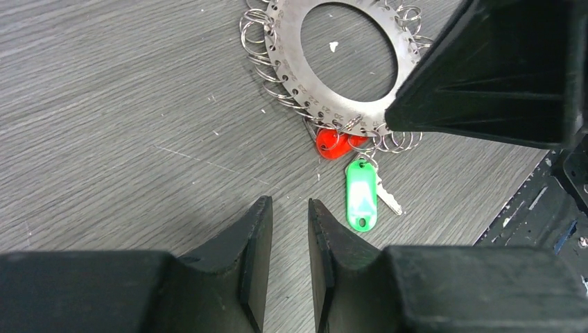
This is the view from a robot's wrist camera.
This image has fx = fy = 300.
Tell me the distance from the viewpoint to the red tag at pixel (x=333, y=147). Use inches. Roughly 8.0 inches.
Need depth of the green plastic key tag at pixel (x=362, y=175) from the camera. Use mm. Approximately 206 millimeters.
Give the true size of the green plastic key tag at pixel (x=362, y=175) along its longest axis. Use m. I'd put the green plastic key tag at pixel (x=362, y=175) at 0.049 meters.
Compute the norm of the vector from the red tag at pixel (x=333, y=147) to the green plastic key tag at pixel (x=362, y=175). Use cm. It's about 2.8 centimeters.
